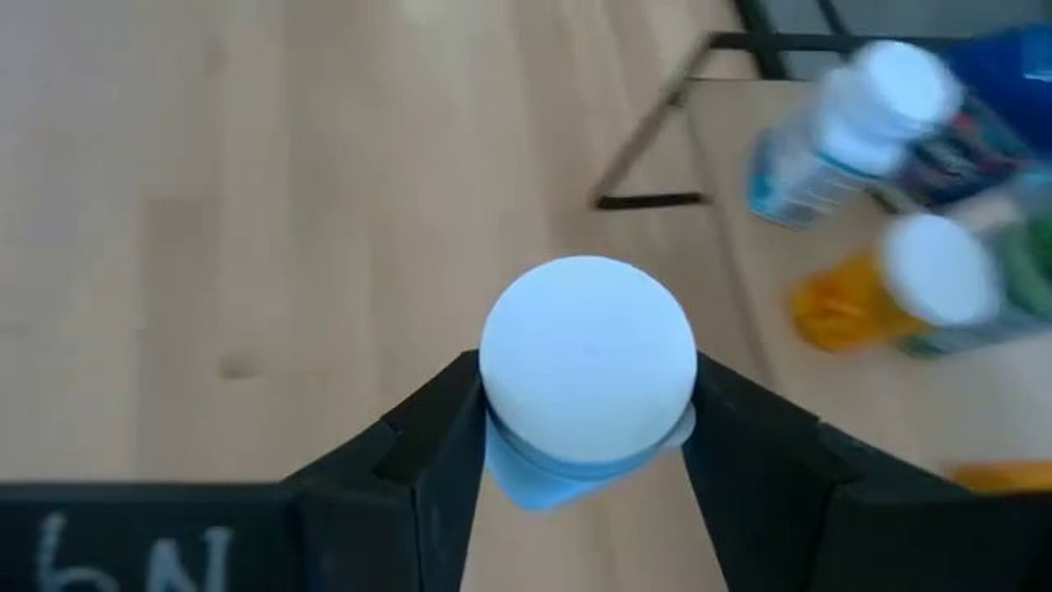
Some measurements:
The white-capped bottle: how wide (millimeters)? Answer: 37
